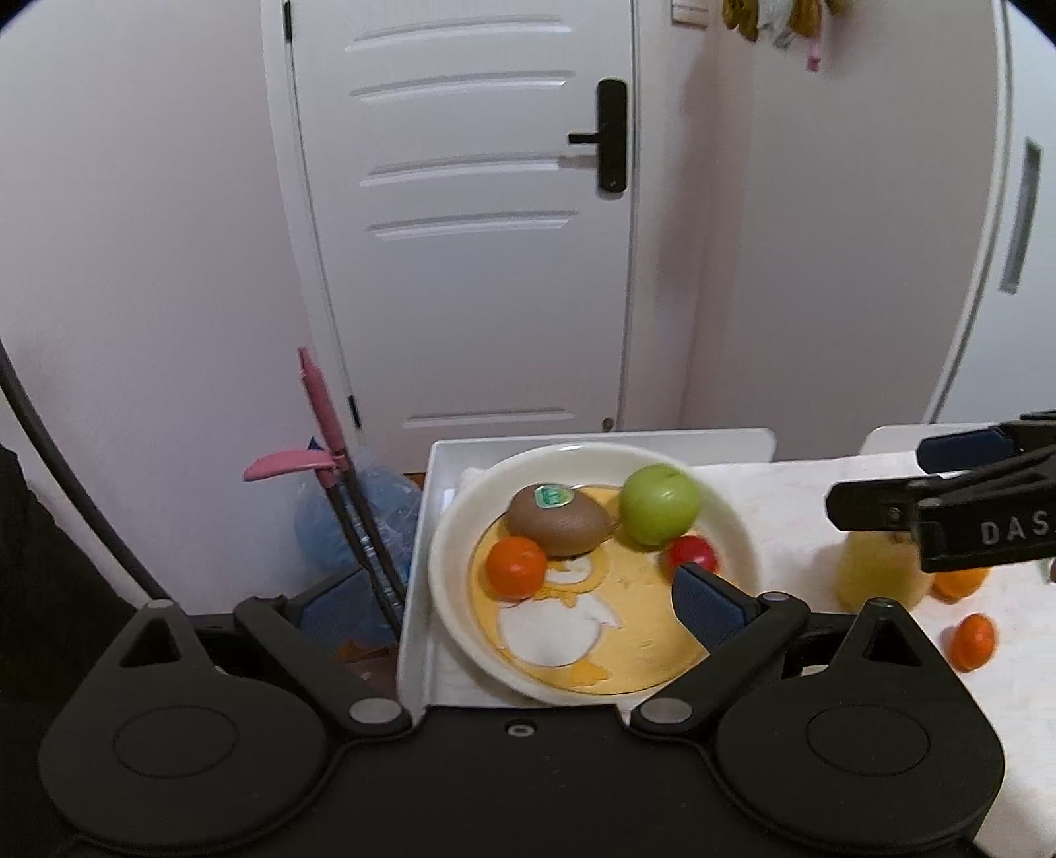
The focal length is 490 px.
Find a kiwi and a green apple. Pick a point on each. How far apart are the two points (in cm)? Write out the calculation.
Kiwi: at (562, 519), depth ≈ 29.1 cm
Green apple: at (658, 495), depth ≈ 28.9 cm
Offset in the image plane ≈ 6.0 cm
Depth offset = 29.1 − 28.9 = 0.2 cm
Distance = √(offset in the image plane² + depth offset²) = √(6.0² + 0.2²) = 6.0 cm
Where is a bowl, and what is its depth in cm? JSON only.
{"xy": [482, 501], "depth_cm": 32.0}
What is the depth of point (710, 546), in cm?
28.2
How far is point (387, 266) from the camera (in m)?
1.097
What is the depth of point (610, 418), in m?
1.416
